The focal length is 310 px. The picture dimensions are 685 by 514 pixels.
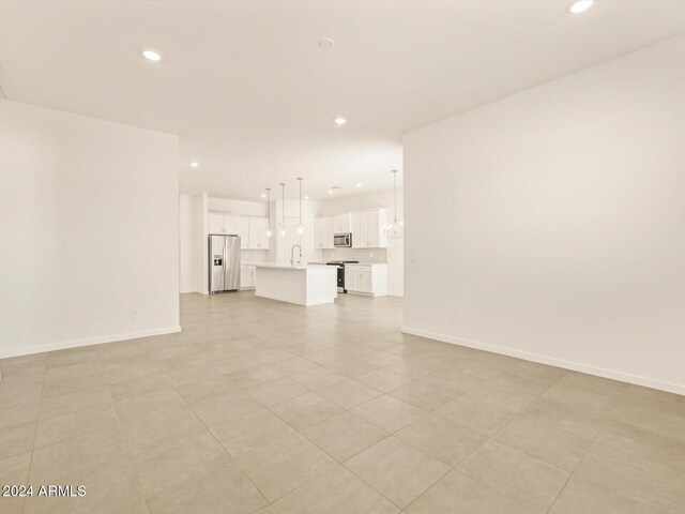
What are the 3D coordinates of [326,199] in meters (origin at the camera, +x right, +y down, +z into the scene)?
(-0.55, -2.01, 11.05)

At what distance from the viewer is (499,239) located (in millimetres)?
3850

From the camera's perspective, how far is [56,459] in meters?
1.88

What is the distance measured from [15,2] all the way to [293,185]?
20.7 ft

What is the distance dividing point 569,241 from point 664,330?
1.07m

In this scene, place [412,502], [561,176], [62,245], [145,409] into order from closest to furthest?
[412,502]
[145,409]
[561,176]
[62,245]

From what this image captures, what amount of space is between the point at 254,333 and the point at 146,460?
295cm

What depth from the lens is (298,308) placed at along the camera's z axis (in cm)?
697

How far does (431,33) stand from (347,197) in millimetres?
7896

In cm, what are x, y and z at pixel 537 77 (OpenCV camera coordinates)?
(207, -190, 333)

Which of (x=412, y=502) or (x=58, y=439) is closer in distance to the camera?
(x=412, y=502)

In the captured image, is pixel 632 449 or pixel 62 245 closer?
pixel 632 449

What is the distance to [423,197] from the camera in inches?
182

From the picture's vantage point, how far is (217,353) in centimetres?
385

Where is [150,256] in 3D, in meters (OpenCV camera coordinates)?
(-2.85, -0.01, 4.66)

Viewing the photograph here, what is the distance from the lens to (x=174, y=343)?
4.30 m

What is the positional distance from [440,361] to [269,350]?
2086 mm

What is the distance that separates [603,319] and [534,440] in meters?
1.76

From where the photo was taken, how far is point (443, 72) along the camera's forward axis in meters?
3.23

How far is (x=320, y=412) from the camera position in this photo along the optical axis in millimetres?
2432

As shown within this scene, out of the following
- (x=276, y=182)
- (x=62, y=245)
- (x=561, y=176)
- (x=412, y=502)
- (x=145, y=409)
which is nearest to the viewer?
(x=412, y=502)

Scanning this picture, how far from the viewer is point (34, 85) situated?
3.41 metres

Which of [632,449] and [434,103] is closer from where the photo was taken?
[632,449]
